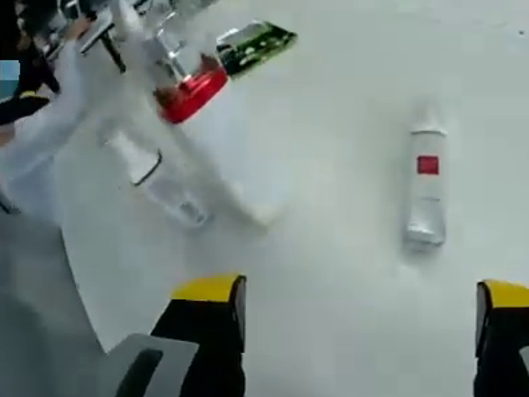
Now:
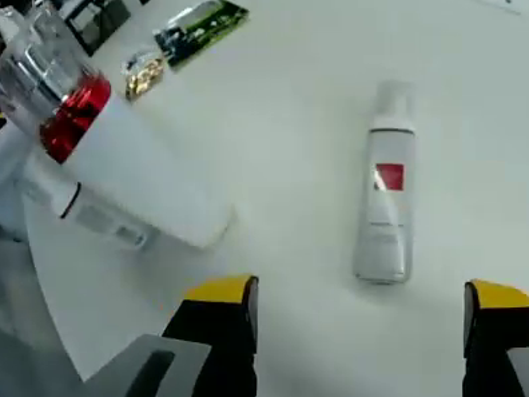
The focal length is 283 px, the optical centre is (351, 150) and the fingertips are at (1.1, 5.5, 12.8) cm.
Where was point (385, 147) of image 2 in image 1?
[422, 145]
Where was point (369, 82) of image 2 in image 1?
[404, 97]
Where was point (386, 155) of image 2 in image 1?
[423, 151]
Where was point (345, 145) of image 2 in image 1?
[386, 147]
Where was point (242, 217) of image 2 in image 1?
[297, 203]
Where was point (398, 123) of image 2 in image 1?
[432, 127]
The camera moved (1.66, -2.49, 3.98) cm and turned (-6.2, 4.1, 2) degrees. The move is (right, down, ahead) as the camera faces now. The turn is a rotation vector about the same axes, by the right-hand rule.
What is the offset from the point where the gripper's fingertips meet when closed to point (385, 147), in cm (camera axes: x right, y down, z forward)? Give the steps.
Match in image 1: (422, 145)
Lens distortion: small
Corrected for the turn = (422, 145) rotated by (6.2, -4.1, -2) degrees = (401, 112)
Disparity in y = 112 - 147 = -35 px
Pixels from centre = 112 - 150 = -38 px
Depth = (focal length * move down - pixels from centre * move ahead) / disparity = (283 * (-2.49) - (-38) * 3.98) / (-35) = (-704.67 - (-151.24)) / (-35) = -553.43 / (-35) = 15.8 cm
Right of the camera = (x - centre x) * depth / focal length = (385 - 351) * 15.8 / 283 = 1.9 cm
Down from the camera = (y - centre y) * depth / focal length = (147 - 150) * 15.8 / 283 = -0.2 cm
From the fingertips = (right, down, depth) - fingertips = (1.9, -0.2, 15.8) - (1.1, 5.5, 12.8) = (0.8, -5.7, 3.0) cm
Would the fingertips close on that exact spot? no
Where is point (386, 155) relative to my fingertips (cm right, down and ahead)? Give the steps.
Match in image 1: (423, 151)
Lens distortion: small
Corrected for the turn = (423, 151) rotated by (6.2, -4.1, -2) degrees = (402, 118)
Disparity in y = 118 - 155 = -37 px
Pixels from centre = 118 - 150 = -32 px
Depth = (focal length * move down - pixels from centre * move ahead) / disparity = (283 * (-2.49) - (-32) * 3.98) / (-37) = (-704.67 - (-127.36)) / (-37) = -577.31 / (-37) = 15.6 cm
Right of the camera = (x - centre x) * depth / focal length = (386 - 351) * 15.6 / 283 = 1.9 cm
Down from the camera = (y - centre y) * depth / focal length = (155 - 150) * 15.6 / 283 = 0.3 cm
From the fingertips = (right, down, depth) - fingertips = (1.9, 0.3, 15.6) - (1.1, 5.5, 12.8) = (0.8, -5.2, 2.8) cm
Would the fingertips close on that exact spot? no
